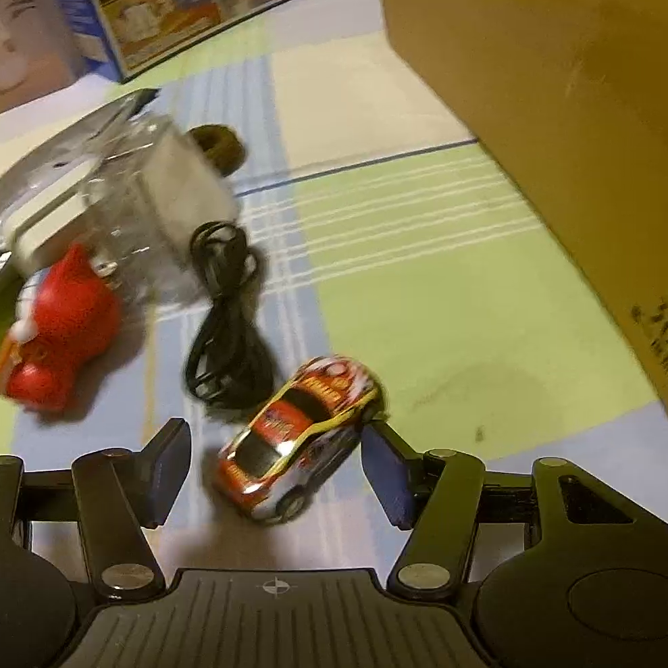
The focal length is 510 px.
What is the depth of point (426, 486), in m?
0.096
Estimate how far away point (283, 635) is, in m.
0.048
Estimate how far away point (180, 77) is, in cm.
38.9
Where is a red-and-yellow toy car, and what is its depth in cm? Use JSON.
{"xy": [277, 460], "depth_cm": 13.8}
